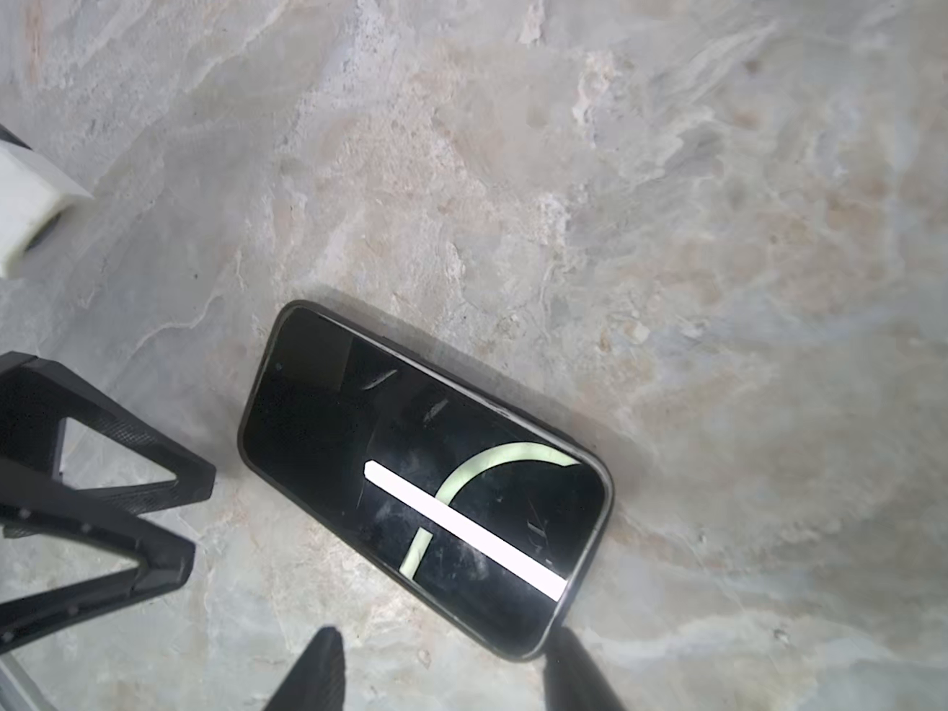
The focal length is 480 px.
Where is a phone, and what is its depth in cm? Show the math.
Position in the image: (458, 493)
Endpoints: (256, 381), (581, 575)
Size in pixels = √((581 − 256)² + (575 − 381)²) = 378 px
True size ≈ 15.0 cm
Distance from the camera = focal length × true size ÷ size in pixels = 480 × 15.0 ÷ 378 = 19.0 cm
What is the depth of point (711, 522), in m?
0.16
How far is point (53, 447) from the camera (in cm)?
19.1
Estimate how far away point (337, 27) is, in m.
0.22
